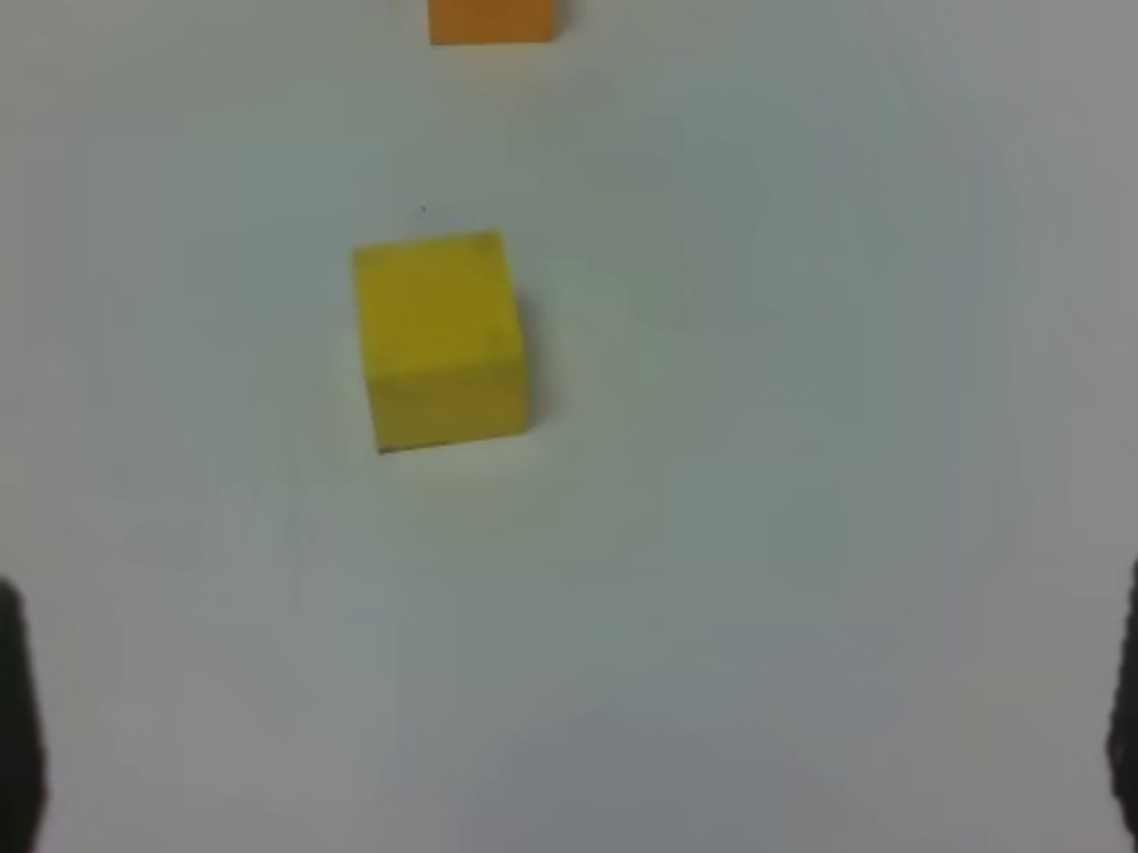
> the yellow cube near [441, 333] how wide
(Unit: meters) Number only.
0.039
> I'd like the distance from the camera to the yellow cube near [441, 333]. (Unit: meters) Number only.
0.383
